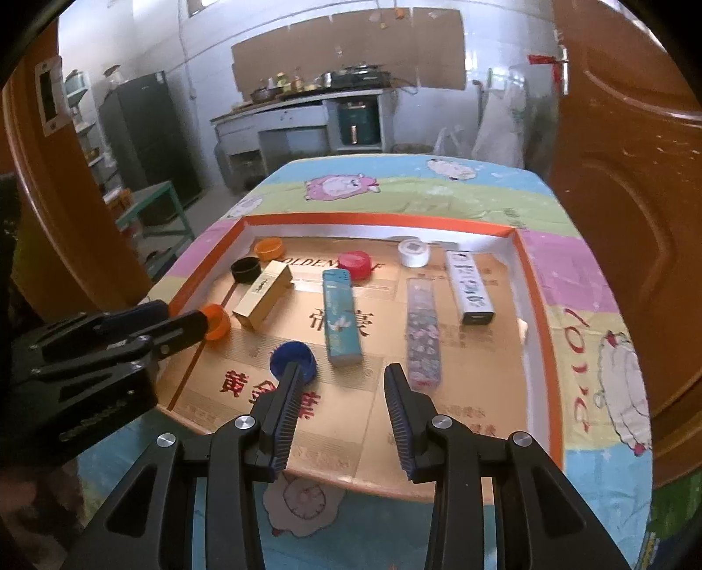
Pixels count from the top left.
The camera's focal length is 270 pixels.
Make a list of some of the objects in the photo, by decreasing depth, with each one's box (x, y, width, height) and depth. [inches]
1. black gas stove: [318, 64, 73, 26]; 42.9 in
2. orange bottle cap: [254, 237, 30, 24]; 11.0 in
3. black bottle cap: [231, 256, 30, 27]; 9.9 in
4. white bottle cap: [398, 239, 32, 29]; 9.3 in
5. red bottle cap: [338, 250, 34, 31]; 9.2 in
6. teal lipstick box: [322, 269, 40, 98]; 7.1 in
7. blue bottle cap: [270, 341, 47, 43]; 7.0 in

